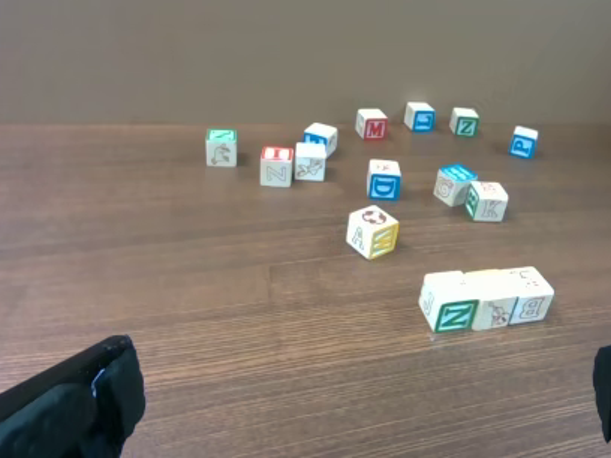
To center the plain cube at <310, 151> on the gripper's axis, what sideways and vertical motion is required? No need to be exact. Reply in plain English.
In the end effector's frame, pointing the fingers straight at the plain cube at <310, 151> calls for a shift of 0.07 m to the left and 0.11 m down.

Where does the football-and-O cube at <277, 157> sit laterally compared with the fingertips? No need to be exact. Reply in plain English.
Roughly 0.10 m to the left for the football-and-O cube at <277, 157>.

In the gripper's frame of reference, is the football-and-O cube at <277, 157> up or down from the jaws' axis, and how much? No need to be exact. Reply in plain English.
In gripper coordinates, the vertical correction needed to align with the football-and-O cube at <277, 157> is 0.11 m down.

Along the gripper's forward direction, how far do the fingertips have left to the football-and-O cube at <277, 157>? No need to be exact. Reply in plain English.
Approx. 0.37 m.

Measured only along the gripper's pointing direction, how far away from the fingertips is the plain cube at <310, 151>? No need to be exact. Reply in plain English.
0.39 m ahead.

